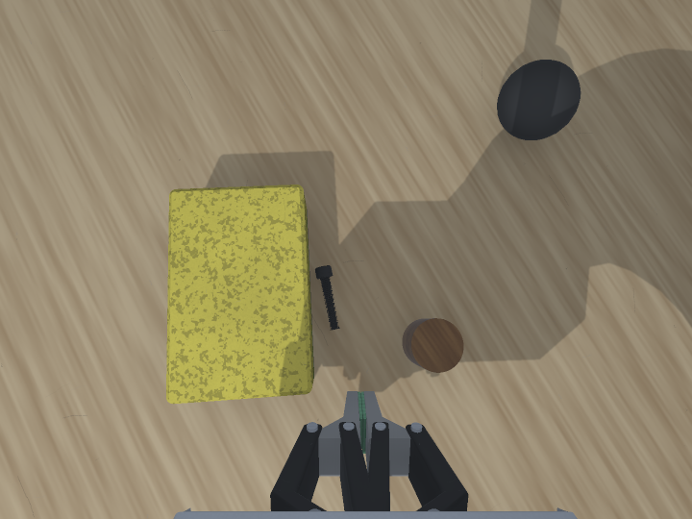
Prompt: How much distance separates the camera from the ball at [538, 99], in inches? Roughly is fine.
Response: 8

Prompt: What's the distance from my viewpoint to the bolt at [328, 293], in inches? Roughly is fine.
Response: 8

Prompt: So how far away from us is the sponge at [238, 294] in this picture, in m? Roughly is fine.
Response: 0.18

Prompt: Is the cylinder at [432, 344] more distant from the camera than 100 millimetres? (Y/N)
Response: Y.

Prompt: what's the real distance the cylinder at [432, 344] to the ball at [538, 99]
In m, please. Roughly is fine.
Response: 0.14

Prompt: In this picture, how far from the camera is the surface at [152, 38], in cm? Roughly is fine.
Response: 23

